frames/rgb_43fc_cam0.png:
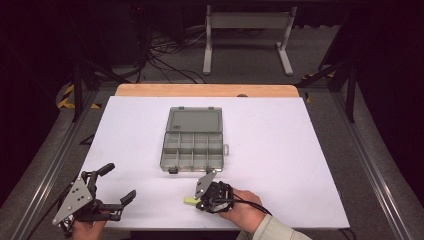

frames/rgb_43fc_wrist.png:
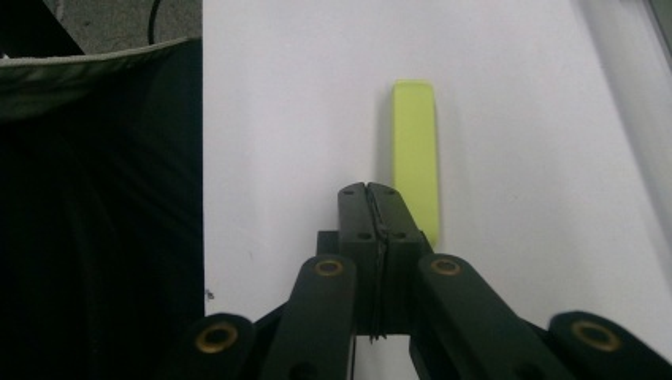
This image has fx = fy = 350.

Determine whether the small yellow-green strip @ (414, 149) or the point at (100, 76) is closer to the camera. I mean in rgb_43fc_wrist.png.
small yellow-green strip @ (414, 149)
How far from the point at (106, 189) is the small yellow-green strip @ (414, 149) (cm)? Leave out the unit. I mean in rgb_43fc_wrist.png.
19.2
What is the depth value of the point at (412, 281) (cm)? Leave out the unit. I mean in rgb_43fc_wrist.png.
7.2
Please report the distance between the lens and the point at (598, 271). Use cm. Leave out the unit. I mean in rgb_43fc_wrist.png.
10.5
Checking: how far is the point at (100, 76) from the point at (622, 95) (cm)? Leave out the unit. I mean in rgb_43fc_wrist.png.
28.0
